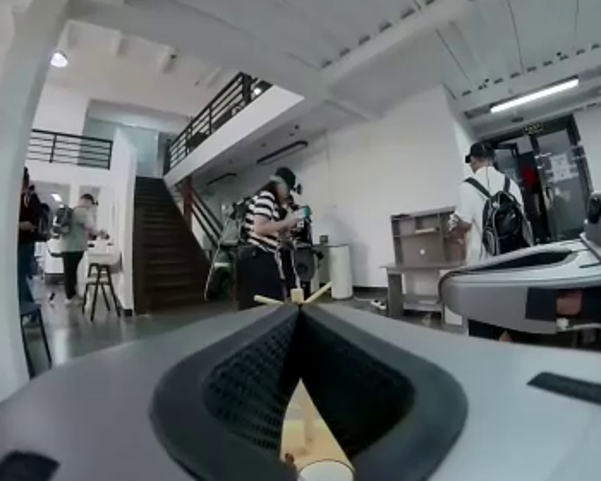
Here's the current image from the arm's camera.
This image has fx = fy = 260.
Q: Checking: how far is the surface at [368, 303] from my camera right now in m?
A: 3.27 m
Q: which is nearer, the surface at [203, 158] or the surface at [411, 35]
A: the surface at [411, 35]
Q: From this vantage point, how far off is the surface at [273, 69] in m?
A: 1.97 m
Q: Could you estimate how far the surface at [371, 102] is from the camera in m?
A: 2.97 m
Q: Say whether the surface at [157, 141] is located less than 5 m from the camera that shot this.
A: no
